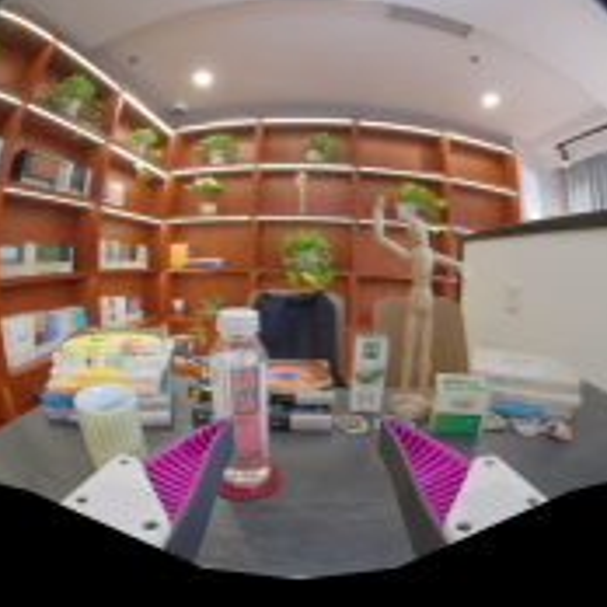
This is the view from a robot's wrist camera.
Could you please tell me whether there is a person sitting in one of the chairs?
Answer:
No, nobody is sitting there.
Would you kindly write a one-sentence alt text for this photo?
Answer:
A gripper with magenta ribbed fingers reaches over a dark grey table holding a bottle, a striped cup, books and a wooden mannequin, with plant-filled wooden shelves behind.
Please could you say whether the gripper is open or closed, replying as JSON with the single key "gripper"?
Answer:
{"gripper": "open"}
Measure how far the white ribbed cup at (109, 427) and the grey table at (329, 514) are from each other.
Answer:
about 23.9 cm
